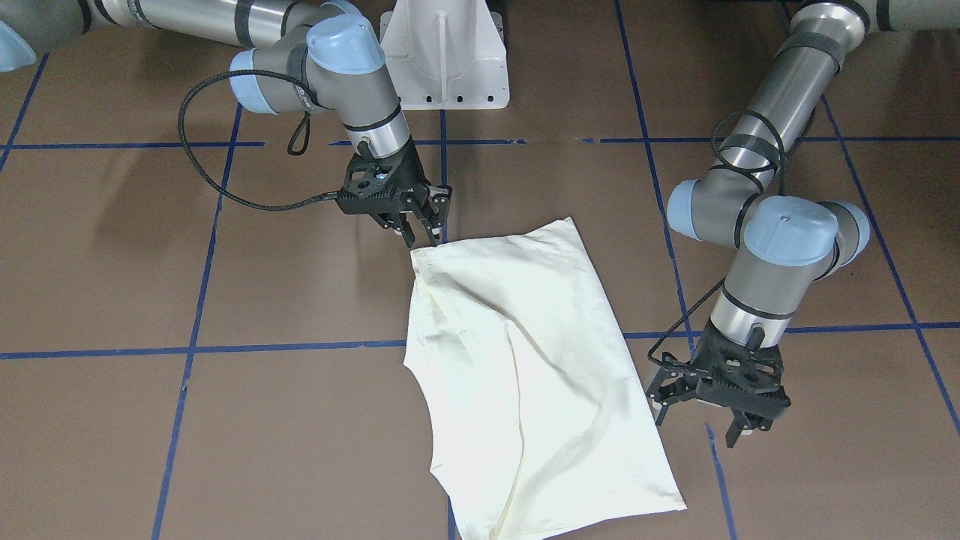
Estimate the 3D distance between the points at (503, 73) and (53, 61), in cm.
89.7
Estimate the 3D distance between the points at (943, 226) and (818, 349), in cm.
39.6
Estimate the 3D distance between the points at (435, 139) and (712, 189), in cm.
53.6
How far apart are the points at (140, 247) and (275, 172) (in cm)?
25.6
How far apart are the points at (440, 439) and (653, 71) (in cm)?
86.9
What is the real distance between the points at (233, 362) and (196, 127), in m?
0.478
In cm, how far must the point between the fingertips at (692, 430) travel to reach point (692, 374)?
10.3
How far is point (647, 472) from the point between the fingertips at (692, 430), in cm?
10.6
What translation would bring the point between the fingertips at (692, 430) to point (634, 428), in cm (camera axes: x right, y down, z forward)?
-4.9, 2.5, 9.3
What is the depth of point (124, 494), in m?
0.722
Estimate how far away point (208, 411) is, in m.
0.774
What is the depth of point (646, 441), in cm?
77.0
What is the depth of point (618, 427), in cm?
76.1
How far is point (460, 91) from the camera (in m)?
1.028
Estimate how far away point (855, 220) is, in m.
0.570
